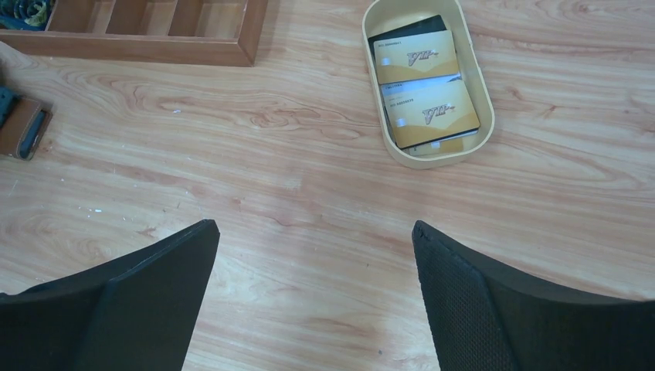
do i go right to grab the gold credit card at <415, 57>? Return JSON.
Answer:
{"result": true}
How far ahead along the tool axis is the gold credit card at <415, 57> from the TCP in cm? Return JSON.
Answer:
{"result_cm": 26.0}
